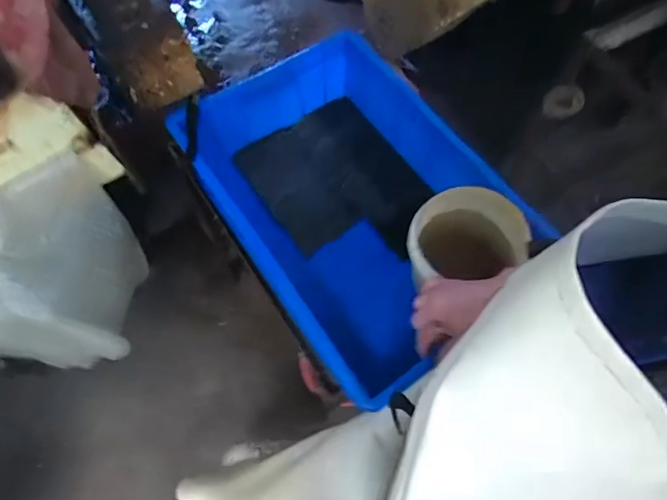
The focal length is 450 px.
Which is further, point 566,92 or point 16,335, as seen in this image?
point 566,92

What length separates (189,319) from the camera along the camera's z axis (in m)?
1.288

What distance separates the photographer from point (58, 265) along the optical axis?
72.5 cm

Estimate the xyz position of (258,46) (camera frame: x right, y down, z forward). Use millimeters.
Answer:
(-289, -787, 1756)

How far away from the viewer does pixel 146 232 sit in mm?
1190

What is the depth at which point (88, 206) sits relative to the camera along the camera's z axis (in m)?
0.751

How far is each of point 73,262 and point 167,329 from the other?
1.823 ft

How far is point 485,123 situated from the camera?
1.533m

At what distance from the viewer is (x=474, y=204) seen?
0.650m

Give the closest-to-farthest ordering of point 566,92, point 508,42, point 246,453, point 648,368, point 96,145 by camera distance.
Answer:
point 648,368, point 96,145, point 246,453, point 566,92, point 508,42

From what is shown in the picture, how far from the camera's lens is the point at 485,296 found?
495mm

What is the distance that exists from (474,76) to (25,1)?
3.802 feet

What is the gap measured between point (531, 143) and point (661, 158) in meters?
0.394

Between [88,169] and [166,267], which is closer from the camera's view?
[88,169]

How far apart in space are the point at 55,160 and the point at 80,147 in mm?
41

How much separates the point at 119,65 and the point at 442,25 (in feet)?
2.774

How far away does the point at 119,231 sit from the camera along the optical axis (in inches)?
31.66

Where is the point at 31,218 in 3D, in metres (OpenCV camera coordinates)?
(-0.449, -0.046, 0.687)

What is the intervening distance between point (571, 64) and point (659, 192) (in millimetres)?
622

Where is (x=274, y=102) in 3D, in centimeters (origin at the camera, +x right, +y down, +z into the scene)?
(-10.0, -25.1, 77.3)

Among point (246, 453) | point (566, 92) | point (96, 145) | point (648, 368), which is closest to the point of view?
point (648, 368)

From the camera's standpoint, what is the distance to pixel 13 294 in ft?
2.210
